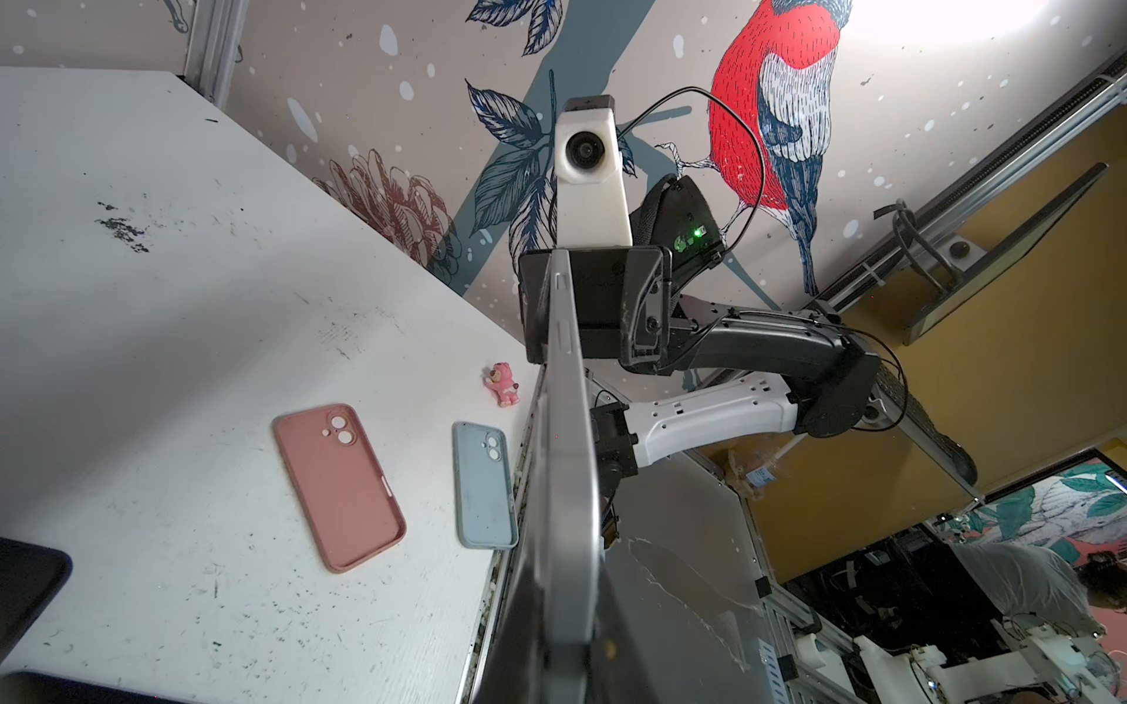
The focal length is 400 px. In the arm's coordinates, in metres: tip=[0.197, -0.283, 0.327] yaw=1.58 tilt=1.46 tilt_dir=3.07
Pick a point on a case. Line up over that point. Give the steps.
Case: at (358, 524)
Spot straight below the gripper: below the image
Offset right in the image ≈ -0.004 m
Offset up in the image ≈ 0.167 m
Image right, in the arm's axes = (cos(yaw), sin(yaw)) = (cos(1.58), sin(1.58)) = (-0.009, 1.000)
Image up, in the arm's axes = (-sin(yaw), cos(yaw)) = (-1.000, -0.009)
Move = offset right × image right + offset up × image up = -0.004 × (-0.009, 1.000) + 0.167 × (-1.000, -0.009) = (-0.167, -0.006) m
Goal = tip + move = (0.197, -0.283) + (-0.167, -0.006) = (0.030, -0.289) m
Distance to move = √((-0.167)² + (-0.006)²) = 0.167 m
Lined up already (within 0.02 m)? 0.167 ≥ 0.02, so no
